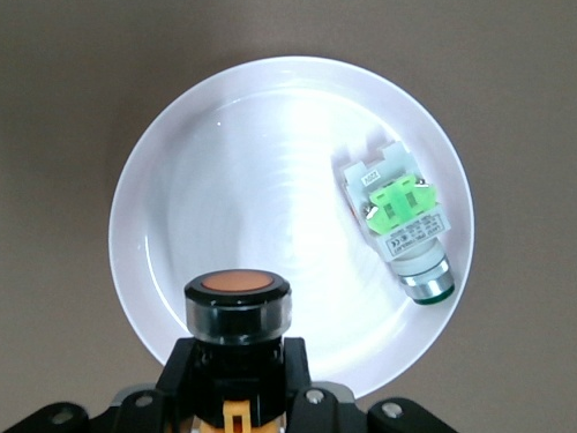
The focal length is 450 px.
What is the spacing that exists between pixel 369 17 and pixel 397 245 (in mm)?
115

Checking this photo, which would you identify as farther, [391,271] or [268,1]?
[391,271]

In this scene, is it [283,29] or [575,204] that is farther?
[575,204]

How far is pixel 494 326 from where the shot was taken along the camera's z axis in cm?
27.1

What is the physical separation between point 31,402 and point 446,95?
11.22 inches

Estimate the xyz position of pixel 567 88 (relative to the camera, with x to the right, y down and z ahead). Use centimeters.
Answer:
(15.0, -6.9, 24.3)

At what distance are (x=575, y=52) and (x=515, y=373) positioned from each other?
18.8 cm

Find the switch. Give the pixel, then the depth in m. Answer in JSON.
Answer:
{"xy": [239, 301], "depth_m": 0.128}

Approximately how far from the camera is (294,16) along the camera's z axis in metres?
0.219

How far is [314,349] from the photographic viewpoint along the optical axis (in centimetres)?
25.8

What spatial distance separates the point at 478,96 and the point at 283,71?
10.7cm

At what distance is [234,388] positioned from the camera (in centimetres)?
12.8

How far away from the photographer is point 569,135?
0.818ft

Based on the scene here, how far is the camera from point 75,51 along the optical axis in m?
0.210

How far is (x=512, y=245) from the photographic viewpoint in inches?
10.25

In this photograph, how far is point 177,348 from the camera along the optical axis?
0.492 ft

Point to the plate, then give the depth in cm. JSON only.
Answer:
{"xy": [232, 173], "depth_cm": 23.1}

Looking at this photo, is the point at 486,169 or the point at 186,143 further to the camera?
the point at 486,169

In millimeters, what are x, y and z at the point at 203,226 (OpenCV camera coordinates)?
(-45, 5, 235)
